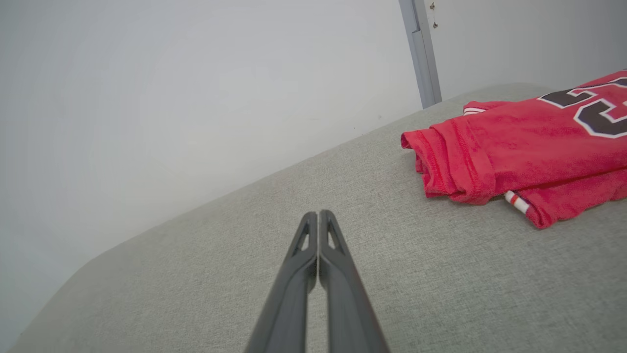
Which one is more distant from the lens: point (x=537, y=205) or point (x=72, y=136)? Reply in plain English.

It would be point (x=72, y=136).

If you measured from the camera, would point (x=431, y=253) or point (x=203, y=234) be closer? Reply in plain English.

Should be point (x=431, y=253).

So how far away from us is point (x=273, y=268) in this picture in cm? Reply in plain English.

Roughly 24.6 centimetres from the viewpoint.

